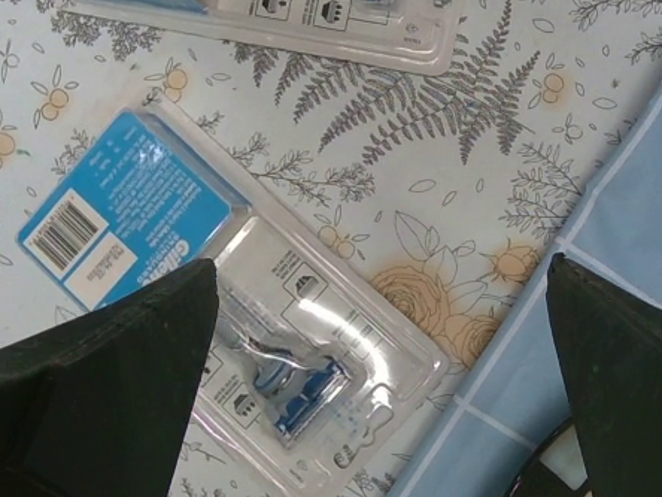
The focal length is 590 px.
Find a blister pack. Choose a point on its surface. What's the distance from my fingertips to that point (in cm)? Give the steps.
Where the fingertips would meet: pixel (381, 273), depth: about 14.9 cm
Blister pack: pixel (318, 369), depth: about 26.3 cm
Forward = object depth - fingertip depth = 26.3 - 14.9 = 11.4 cm
Right of the fingertips: about -2.9 cm
Down from the fingertips: about 5.8 cm
Distance = sqrt(forward^2 + right^2 + down^2) = sqrt(11.4^2 + (-2.9)^2 + 5.8^2) = 13.1 cm
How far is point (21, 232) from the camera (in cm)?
26.2
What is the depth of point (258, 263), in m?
0.27
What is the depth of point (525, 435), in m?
0.25
